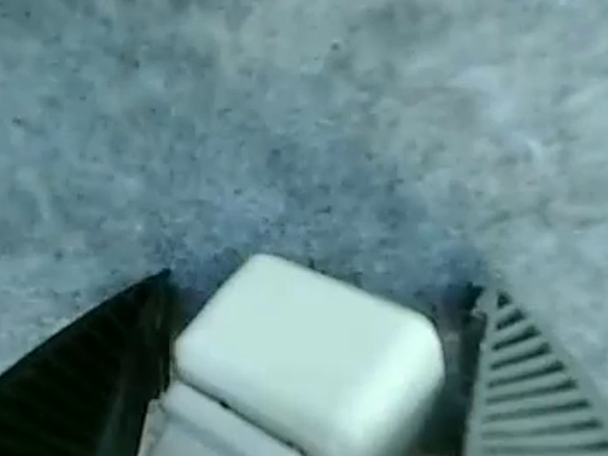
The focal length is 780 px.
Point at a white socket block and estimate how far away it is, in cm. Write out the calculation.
Pixel: (335, 368)
Edge pixels: (270, 430), (365, 295)
Size in the image = √((365 - 270)² + (430 - 295)²) = 165 px
Real size ≈ 2.2 cm
Distance from the camera = focal length × real size / size in the image = 780 × 2.2 / 165 = 10.4 cm
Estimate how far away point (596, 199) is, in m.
0.108
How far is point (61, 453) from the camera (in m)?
0.092
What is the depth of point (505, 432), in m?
0.091
